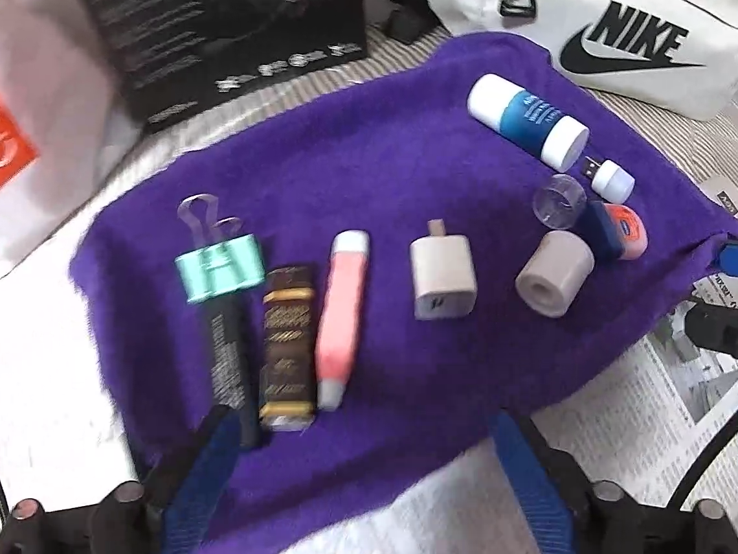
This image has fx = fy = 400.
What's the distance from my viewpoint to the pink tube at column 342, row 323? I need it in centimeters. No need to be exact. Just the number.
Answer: 18
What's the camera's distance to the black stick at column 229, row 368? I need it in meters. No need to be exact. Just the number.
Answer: 0.17
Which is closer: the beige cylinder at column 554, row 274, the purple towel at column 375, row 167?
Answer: beige cylinder
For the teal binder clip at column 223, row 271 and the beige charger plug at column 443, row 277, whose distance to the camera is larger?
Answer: teal binder clip
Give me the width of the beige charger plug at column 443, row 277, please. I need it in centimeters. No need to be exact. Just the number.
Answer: 3
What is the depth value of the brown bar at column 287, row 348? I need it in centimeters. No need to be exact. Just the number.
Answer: 18
